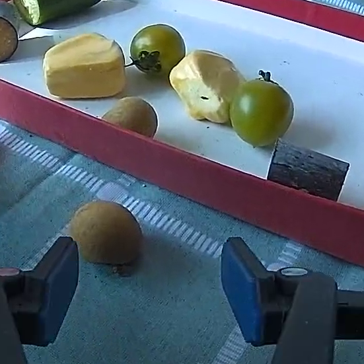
Input: Planning a pinch grasp on the brown longan located at 106,230: how wide is it?
Output: 0.03 meters
